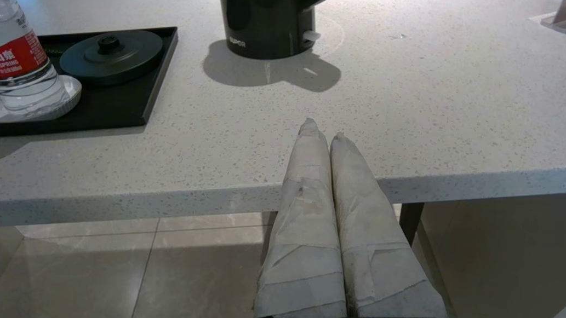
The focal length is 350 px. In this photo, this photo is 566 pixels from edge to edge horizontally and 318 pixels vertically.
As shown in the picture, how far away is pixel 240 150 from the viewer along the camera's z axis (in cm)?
34.4

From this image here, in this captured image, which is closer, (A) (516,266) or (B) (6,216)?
(B) (6,216)

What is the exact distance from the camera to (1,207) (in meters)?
0.322

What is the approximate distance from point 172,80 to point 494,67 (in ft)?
1.322

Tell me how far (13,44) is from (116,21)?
0.272 metres

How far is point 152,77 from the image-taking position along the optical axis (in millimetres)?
451

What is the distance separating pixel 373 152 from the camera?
1.086ft

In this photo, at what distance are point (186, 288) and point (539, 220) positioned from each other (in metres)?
0.949

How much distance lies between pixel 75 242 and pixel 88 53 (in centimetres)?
98.7

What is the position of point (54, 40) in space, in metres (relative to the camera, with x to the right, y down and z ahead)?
(-0.355, -0.185, 0.557)

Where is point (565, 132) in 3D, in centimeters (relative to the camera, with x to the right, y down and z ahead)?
(28.2, -2.7, 33.4)

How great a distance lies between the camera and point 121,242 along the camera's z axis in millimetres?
1216

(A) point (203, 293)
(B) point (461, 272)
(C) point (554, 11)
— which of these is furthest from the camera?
(A) point (203, 293)

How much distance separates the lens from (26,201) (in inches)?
12.54

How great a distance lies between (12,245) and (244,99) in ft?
4.150

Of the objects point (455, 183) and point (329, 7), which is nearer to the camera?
point (455, 183)

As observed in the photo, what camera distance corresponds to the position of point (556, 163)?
1.004 ft

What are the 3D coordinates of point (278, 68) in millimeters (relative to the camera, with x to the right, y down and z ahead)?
(-6, -117, 451)

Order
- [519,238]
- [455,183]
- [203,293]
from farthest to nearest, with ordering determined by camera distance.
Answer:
[203,293] > [519,238] > [455,183]

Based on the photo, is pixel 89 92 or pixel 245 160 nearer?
pixel 245 160

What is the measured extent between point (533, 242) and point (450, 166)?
47.5 centimetres

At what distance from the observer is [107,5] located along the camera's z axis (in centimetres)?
64.3

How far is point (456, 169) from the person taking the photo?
12.16 inches
